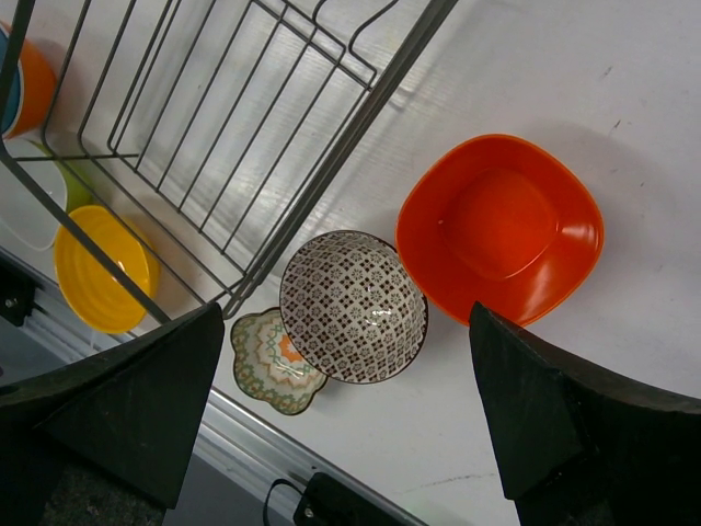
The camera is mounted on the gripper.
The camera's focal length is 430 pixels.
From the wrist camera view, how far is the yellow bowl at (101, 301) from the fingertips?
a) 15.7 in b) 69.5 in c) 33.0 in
a) 15.7 in
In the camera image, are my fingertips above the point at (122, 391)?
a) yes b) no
a) yes
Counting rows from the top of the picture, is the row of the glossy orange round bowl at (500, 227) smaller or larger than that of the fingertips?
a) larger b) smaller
b) smaller
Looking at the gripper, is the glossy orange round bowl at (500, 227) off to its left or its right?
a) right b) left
a) right
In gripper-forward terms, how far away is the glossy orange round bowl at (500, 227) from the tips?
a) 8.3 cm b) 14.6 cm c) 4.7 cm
b) 14.6 cm
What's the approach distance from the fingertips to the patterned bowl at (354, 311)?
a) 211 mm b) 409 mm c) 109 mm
c) 109 mm
